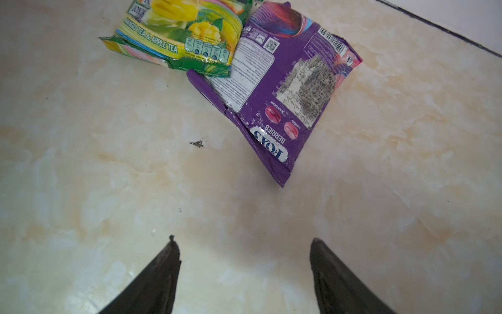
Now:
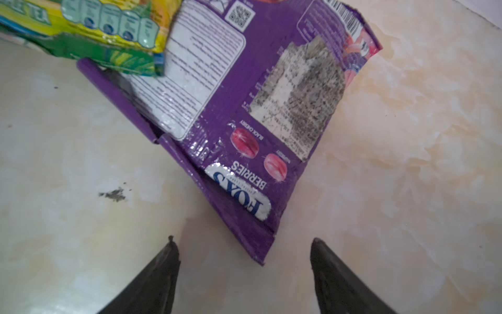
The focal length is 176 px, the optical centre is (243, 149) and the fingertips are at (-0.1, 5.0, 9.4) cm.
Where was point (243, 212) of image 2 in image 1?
[271, 156]
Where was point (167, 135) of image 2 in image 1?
[230, 109]
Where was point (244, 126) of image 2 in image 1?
[272, 104]
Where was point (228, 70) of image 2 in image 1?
[264, 74]
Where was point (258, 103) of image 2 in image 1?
[281, 91]
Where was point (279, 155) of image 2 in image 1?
[293, 123]
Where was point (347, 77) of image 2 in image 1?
[337, 78]
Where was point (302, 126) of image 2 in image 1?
[308, 107]
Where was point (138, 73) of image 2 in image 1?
[216, 76]
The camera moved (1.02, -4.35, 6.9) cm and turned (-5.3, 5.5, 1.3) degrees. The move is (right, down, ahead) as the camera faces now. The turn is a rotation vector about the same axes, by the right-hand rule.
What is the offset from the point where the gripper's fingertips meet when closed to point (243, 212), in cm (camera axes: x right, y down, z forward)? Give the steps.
Match in image 1: (271, 156)
Lens distortion: small
With the camera's turn undone = (271, 156) rotated by (5.3, -5.5, -1.3) degrees = (254, 139)
Disparity in y = 139 - 212 = -73 px
Pixels from centre = 139 - 149 = -10 px
Depth = (focal length * move down - pixels from centre * move ahead) / disparity = (176 * (-4.35) - (-10) * 6.9) / (-73) = (-765.6 - (-69)) / (-73) = -696.6 / (-73) = 9.5 cm
Right of the camera ~ 0.0 cm
Down from the camera ~ 3.2 cm
From the fingertips = (right, down, depth) - fingertips = (0.0, 3.2, 9.5) - (-0.1, 5.0, 9.4) = (0.1, -1.8, 0.1) cm
Would closing now pinch that exact spot? maybe
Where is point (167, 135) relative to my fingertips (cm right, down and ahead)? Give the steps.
Match in image 1: (230, 109)
Lens distortion: small
With the camera's turn undone = (230, 109) rotated by (5.3, -5.5, -1.3) degrees = (211, 91)
Disparity in x = 211 - 167 = 44 px
Pixels from centre = 211 - 243 = -32 px
Depth = (focal length * move right - pixels from centre * move ahead) / disparity = (176 * 1.02 - (-32) * 6.9) / 44 = (179.52 - (-220.8)) / 44 = 400.32 / 44 = 9.1 cm
Right of the camera = (x - centre x) * depth / focal length = (167 - 243) * 9.1 / 176 = -3.9 cm
Down from the camera = (y - centre y) * depth / focal length = (135 - 149) * 9.1 / 176 = -0.7 cm
From the fingertips = (right, down, depth) - fingertips = (-3.9, -0.7, 9.1) - (-0.1, 5.0, 9.4) = (-3.8, -5.7, -0.3) cm
Would closing now pinch that exact spot? no
